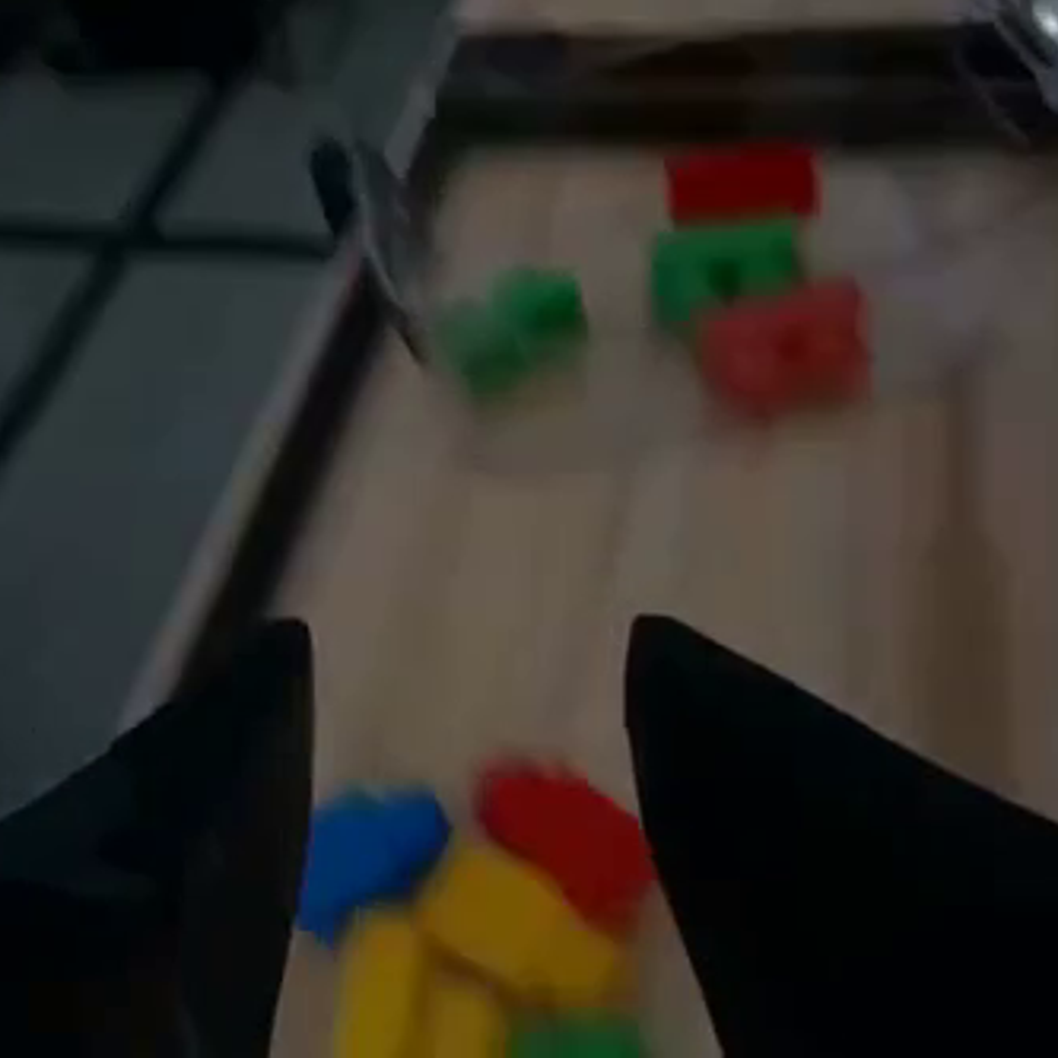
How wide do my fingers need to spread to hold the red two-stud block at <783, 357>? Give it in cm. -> about 4.5 centimetres
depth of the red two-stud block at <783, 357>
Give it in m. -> about 0.418 metres
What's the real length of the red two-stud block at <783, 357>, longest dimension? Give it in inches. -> about 2.5 inches
